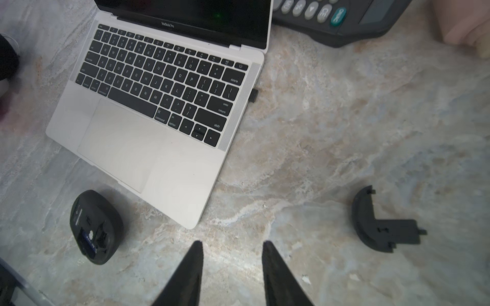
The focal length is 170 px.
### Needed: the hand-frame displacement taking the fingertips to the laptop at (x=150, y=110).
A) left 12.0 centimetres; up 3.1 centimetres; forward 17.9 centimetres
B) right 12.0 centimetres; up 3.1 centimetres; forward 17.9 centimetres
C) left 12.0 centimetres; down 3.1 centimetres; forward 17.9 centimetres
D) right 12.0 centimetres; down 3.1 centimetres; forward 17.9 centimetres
A

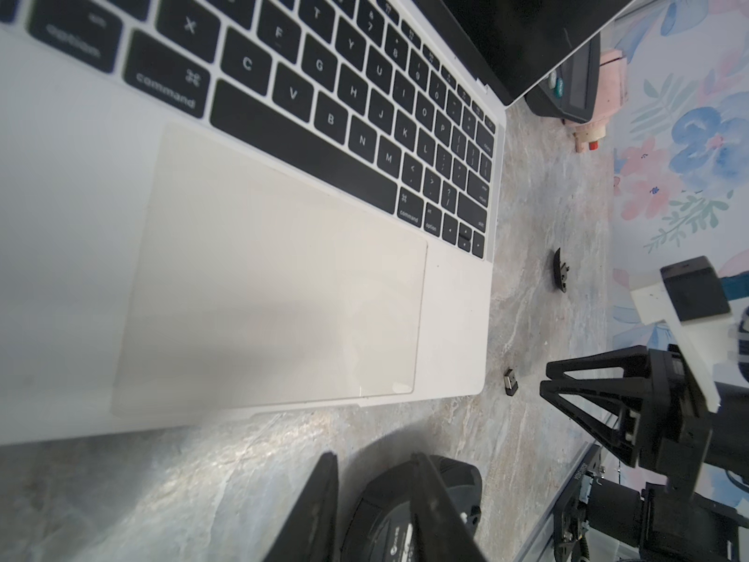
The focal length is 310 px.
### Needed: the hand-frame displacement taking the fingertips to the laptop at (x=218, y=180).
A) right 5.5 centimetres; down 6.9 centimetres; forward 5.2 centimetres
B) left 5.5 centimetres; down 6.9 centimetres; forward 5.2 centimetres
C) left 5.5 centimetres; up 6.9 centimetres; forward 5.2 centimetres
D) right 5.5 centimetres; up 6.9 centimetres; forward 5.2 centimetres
C

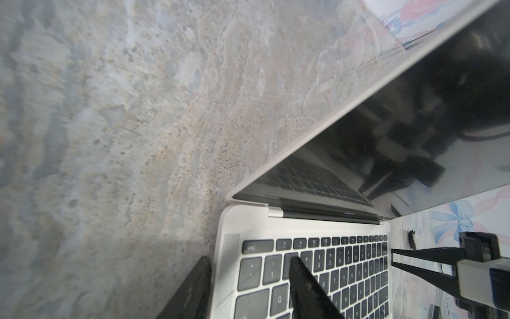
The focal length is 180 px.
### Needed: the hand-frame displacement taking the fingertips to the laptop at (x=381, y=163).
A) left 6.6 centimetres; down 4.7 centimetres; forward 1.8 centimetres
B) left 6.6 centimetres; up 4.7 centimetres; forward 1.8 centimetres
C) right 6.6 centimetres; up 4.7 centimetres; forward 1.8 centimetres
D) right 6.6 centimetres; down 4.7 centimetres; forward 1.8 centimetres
C

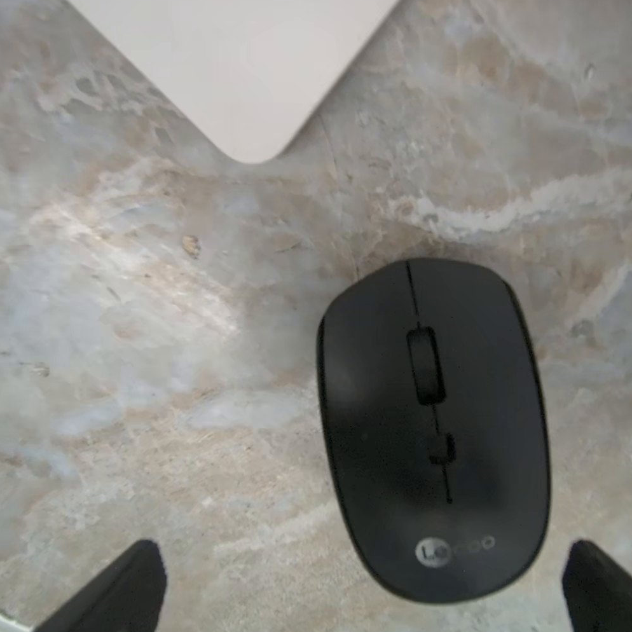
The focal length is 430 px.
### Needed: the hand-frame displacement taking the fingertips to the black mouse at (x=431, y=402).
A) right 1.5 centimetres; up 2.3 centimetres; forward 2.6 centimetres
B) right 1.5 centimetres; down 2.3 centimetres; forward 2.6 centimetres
A

